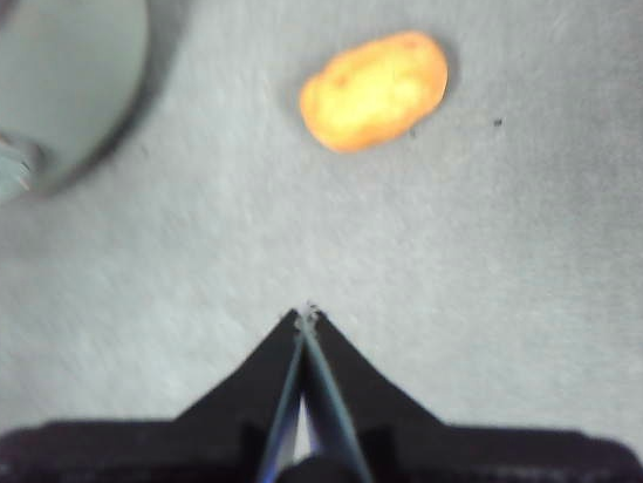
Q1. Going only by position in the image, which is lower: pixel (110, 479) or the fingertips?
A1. pixel (110, 479)

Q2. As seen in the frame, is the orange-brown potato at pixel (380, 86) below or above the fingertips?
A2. above

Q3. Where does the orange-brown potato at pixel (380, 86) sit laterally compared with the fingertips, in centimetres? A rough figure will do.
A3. right 4 centimetres

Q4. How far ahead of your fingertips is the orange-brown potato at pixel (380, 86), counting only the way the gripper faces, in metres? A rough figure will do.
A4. 0.20 metres

